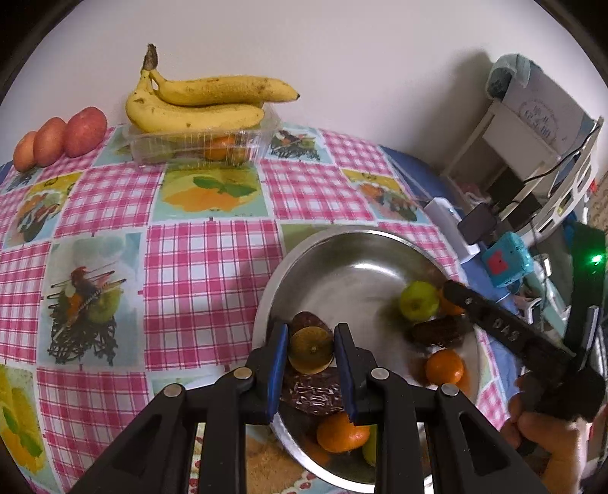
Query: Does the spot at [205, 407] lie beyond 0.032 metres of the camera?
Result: yes
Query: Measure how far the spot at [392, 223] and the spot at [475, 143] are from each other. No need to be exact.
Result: around 0.45 metres
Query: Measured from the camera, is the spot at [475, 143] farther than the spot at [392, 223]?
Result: yes
